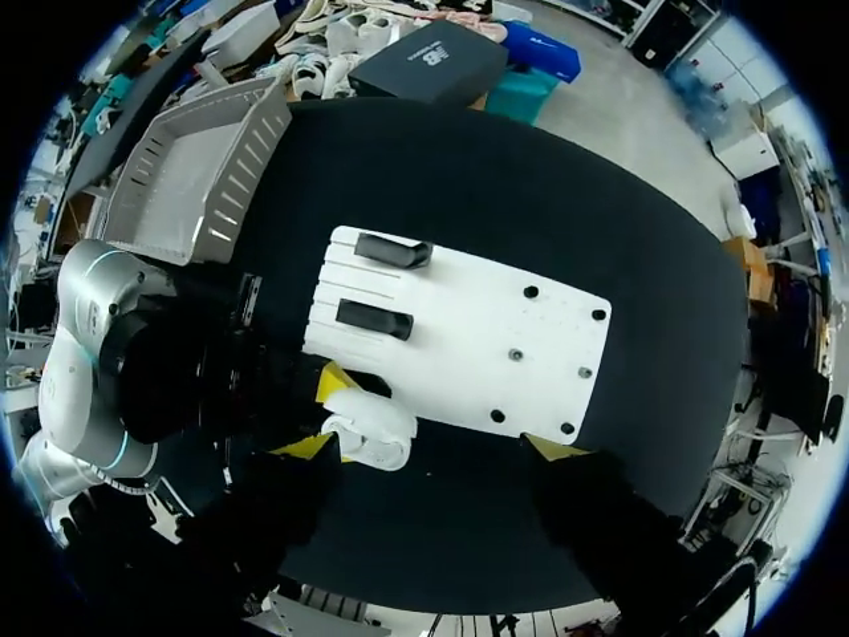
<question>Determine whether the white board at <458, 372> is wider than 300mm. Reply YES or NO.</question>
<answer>NO.</answer>
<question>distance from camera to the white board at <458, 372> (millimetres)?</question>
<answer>About 256mm from the camera.</answer>
